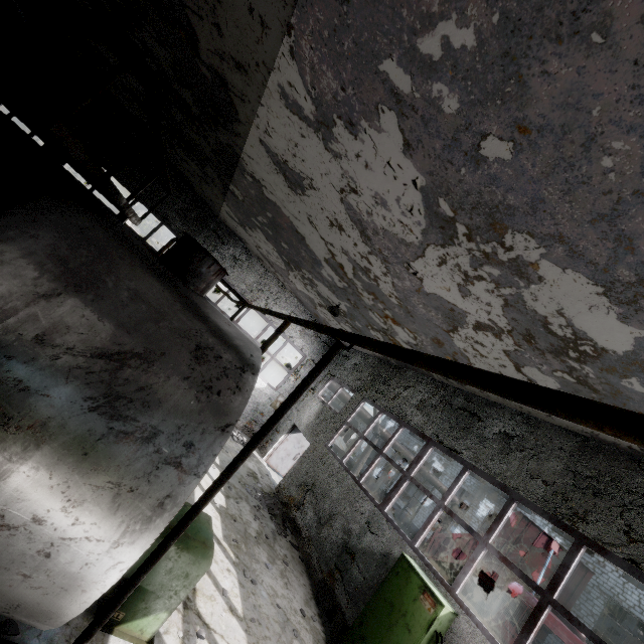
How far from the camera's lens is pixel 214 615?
17.5 ft

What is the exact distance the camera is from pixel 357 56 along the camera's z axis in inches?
145

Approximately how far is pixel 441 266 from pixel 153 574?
20.3ft

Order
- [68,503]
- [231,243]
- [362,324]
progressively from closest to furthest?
[68,503] < [362,324] < [231,243]

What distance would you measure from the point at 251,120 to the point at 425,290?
4887 millimetres

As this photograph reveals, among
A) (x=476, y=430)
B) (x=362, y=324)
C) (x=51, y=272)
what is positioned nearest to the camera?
(x=51, y=272)

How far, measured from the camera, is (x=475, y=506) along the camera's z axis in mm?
30141

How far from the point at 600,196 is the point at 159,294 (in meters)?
4.39

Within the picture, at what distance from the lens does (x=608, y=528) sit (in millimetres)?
5613

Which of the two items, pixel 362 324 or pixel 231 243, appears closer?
pixel 362 324

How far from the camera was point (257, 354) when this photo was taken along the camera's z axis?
13.5 ft

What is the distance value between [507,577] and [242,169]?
56.2ft

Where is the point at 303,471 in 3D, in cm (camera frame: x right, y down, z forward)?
(-72, 577, 1243)

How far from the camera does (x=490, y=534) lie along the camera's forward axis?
22.2 ft

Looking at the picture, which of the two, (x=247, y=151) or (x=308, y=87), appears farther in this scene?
(x=247, y=151)

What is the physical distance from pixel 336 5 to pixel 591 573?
18378 millimetres

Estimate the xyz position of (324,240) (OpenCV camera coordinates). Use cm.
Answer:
(7, -213, 845)

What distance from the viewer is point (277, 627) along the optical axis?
20.5 ft

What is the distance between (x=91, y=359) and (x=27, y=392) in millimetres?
426

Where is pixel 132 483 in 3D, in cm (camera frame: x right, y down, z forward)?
(-152, 129, 258)

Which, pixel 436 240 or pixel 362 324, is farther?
pixel 362 324

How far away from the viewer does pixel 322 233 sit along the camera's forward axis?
820 centimetres

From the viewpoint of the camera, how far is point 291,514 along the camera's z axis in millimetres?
11219
